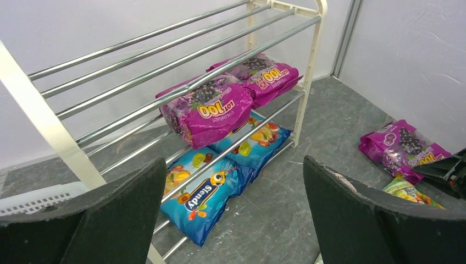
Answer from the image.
the magenta grape candy bag at pixel (269,77) separation from fingertips ... 35.8 cm
